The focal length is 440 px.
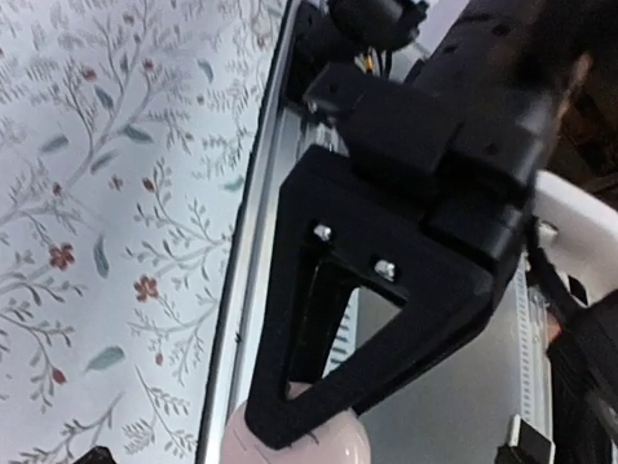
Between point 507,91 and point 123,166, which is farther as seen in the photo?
point 123,166

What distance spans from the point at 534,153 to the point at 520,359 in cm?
58.4

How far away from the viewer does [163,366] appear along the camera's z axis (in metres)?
0.277

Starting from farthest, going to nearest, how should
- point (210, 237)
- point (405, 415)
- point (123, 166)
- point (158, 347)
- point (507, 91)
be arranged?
point (405, 415), point (210, 237), point (123, 166), point (158, 347), point (507, 91)

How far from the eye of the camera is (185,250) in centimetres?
31.7

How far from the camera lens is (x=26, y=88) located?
10.75 inches

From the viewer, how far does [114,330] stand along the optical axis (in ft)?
0.867

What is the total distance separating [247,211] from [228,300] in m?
0.080

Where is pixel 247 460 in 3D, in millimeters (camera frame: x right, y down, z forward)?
(-19, 71, 124)

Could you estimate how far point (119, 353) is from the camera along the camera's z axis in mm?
260

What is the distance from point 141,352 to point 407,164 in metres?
0.238

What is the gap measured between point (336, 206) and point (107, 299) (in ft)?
0.694

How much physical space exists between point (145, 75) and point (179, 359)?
236 mm

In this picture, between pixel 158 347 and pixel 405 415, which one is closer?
pixel 158 347

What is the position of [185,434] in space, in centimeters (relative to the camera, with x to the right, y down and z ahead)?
(-8.3, 13.6, 26.7)

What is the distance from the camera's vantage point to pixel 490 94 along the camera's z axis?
0.387 ft

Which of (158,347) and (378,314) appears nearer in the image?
(158,347)

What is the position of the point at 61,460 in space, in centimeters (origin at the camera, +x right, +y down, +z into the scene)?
(-15.0, 13.6, 21.2)

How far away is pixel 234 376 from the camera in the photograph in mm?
306

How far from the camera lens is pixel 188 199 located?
0.332m

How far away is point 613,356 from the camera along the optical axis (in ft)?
0.297

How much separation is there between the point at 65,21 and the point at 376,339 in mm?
367

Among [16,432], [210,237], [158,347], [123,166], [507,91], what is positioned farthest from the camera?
[210,237]
